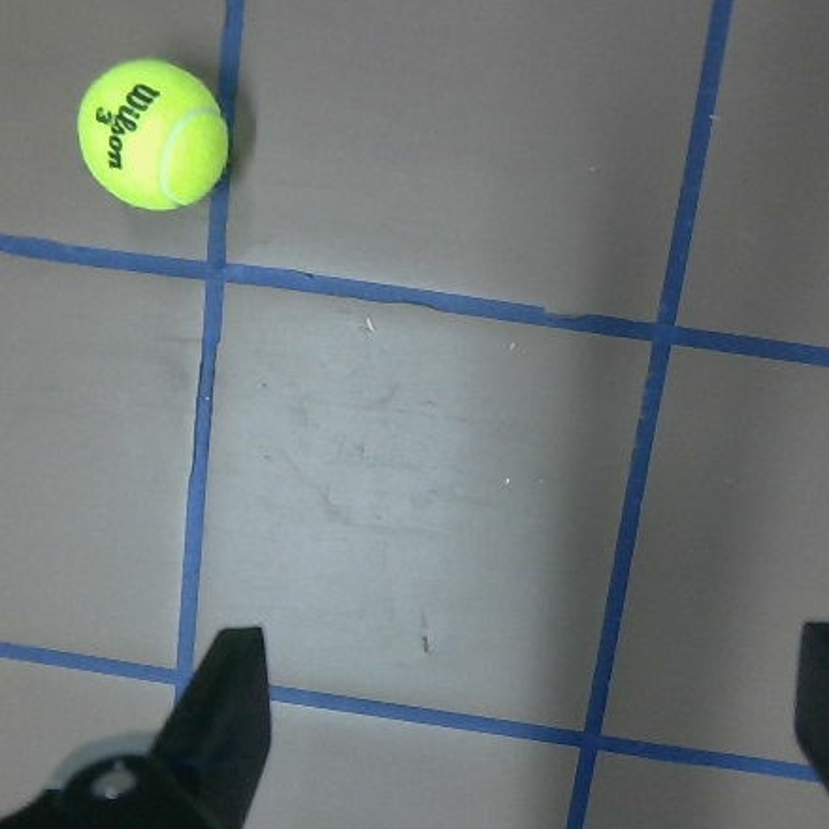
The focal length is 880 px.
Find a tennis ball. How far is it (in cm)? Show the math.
Position in the image: (153, 129)
Opposite edges: (102, 185), (202, 85)
Size in the image = sqrt((202 - 102)^2 + (185 - 85)^2) = 141 px
Physical size ≈ 6.5 cm
Depth = focal length * physical size / size in the image = 880 * 6.5 / 141 = 40.6 cm
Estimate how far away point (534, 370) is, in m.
0.465
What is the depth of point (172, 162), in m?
0.399
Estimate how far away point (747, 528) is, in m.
0.476
